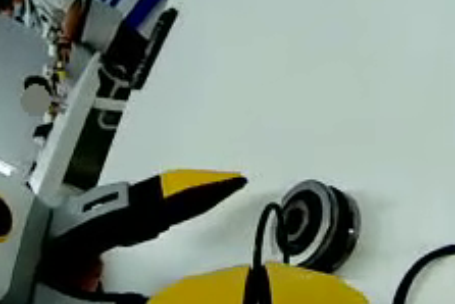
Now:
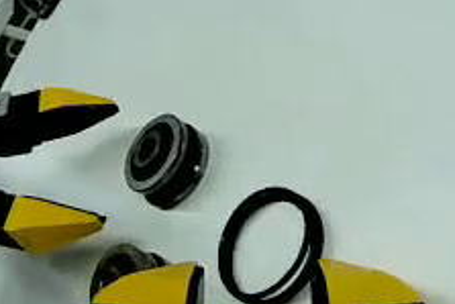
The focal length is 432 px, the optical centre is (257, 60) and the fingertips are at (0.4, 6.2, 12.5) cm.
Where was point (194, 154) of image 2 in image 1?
[346, 217]
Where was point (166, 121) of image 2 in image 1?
[309, 188]
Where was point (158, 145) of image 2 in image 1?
[306, 216]
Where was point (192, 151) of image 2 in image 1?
[344, 215]
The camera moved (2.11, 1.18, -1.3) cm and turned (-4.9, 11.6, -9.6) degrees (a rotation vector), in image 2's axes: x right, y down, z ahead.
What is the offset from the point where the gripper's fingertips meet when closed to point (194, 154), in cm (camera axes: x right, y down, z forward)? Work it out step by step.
Match in image 1: (346, 217)
Lens distortion: too large to triangulate
Depth by eye ≈ 19.3 cm
Right of the camera = (x - centre x) × depth / focal length = (194 - 257) × 19.3 / 432 = -2.8 cm
Down from the camera = (y - centre y) × depth / focal length = (154 - 60) × 19.3 / 432 = 4.2 cm
Offset = (right, down, depth) - fingertips = (-2.8, 4.2, 19.3) - (0.4, 6.2, 12.5) = (-3.2, -2.0, 6.8) cm
Between the fingers? no
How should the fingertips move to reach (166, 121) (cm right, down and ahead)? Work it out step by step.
Match in image 1: (309, 188)
Lens distortion: too large to triangulate
Depth by eye ≈ 20.3 cm
Right of the camera = (x - centre x) × depth / focal length = (166 - 257) × 20.3 / 432 = -4.3 cm
Down from the camera = (y - centre y) × depth / focal length = (121 - 60) × 20.3 / 432 = 2.9 cm
Offset = (right, down, depth) - fingertips = (-4.3, 2.9, 20.3) - (0.4, 6.2, 12.5) = (-4.7, -3.3, 7.8) cm
Between the fingers? no
